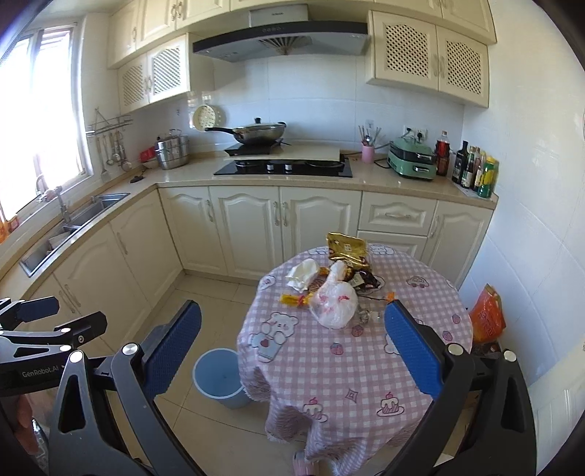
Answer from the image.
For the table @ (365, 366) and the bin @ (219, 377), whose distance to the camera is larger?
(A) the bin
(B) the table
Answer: (A) the bin
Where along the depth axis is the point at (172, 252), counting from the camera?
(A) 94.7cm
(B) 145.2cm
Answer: (B) 145.2cm
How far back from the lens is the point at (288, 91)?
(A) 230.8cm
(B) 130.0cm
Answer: (B) 130.0cm
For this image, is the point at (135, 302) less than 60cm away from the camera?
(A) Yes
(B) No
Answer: (B) No
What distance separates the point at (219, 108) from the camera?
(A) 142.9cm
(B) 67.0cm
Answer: (A) 142.9cm
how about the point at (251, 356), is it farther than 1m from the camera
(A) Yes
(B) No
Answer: (B) No
